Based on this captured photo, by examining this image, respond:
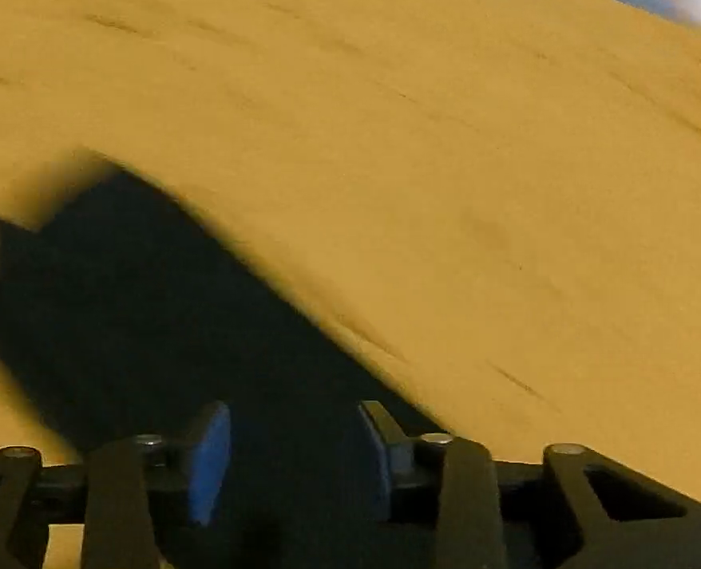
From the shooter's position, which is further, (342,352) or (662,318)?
(662,318)

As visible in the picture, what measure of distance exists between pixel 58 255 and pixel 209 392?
92 mm

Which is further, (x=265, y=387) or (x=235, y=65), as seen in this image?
(x=235, y=65)

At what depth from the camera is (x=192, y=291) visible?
268 millimetres

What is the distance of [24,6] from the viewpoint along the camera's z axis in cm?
33.9

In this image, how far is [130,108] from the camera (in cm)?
33.5

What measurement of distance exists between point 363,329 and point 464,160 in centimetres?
22.1

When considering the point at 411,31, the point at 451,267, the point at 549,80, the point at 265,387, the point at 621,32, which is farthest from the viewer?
the point at 621,32

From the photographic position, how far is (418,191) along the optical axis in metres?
0.407

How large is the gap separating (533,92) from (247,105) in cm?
42.4

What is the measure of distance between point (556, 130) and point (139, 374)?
54.4 centimetres

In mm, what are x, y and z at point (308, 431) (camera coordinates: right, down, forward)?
(-17, 62, 247)

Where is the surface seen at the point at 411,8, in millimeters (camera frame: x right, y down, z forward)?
(73, -309, 620)

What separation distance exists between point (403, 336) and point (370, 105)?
0.717 ft

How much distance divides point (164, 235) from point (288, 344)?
81 mm

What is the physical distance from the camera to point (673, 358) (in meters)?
0.426

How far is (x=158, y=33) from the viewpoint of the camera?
39.7 centimetres

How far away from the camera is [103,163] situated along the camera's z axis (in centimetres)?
29.6

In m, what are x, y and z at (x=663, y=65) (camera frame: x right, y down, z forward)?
(0.627, -0.425, 1.011)

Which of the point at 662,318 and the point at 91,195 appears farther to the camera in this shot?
the point at 662,318

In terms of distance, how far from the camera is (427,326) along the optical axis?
32.5cm

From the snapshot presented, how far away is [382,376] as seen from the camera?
28.7 cm

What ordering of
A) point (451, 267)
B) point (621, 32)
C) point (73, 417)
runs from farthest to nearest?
point (621, 32) > point (451, 267) > point (73, 417)
